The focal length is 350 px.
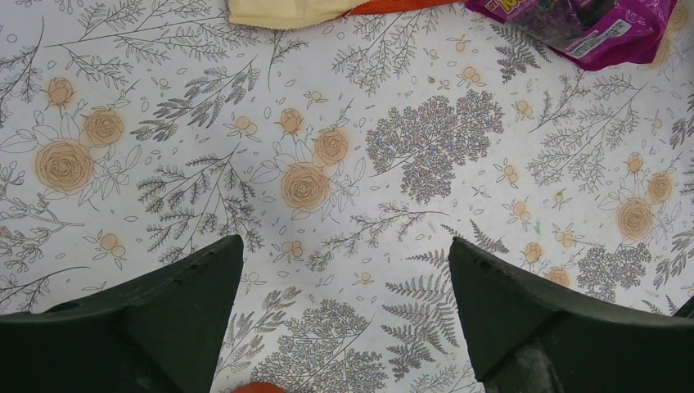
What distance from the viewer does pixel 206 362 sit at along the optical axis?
11.3cm

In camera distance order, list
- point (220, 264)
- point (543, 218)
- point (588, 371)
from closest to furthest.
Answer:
point (588, 371) → point (220, 264) → point (543, 218)

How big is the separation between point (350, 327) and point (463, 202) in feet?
0.49

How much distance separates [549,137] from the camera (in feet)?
1.08

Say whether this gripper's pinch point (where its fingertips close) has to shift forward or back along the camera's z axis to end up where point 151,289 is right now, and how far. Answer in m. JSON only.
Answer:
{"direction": "back", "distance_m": 0.063}

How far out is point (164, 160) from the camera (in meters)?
0.28

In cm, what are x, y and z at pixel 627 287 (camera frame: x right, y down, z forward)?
(27.8, 8.7, 34.7)

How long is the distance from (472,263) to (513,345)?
0.112 ft

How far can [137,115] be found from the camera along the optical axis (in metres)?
0.27

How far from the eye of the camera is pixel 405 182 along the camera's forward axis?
1.008ft

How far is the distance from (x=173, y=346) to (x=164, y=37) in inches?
10.41

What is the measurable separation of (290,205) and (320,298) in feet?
0.27

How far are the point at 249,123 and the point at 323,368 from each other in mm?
215

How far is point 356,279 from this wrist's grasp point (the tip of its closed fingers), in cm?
16.2

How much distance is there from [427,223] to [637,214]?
221mm

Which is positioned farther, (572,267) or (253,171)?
(572,267)

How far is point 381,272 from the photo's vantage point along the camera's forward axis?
30.6 cm

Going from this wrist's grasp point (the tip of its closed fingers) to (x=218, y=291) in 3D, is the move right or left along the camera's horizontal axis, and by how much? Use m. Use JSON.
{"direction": "left", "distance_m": 0.043}

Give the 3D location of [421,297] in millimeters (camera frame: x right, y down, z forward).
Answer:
(64, 86, 313)

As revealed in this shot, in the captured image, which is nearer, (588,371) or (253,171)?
(588,371)

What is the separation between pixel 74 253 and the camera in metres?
0.27

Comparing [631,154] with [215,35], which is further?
[631,154]

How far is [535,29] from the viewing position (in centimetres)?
29.9

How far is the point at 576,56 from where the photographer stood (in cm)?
31.3

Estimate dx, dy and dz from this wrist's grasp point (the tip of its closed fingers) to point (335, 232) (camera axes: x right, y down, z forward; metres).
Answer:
(-0.009, 0.009, 0.149)

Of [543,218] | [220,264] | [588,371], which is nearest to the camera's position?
[588,371]

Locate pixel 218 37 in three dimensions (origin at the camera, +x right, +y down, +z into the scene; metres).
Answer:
(-0.104, -0.130, 0.279)
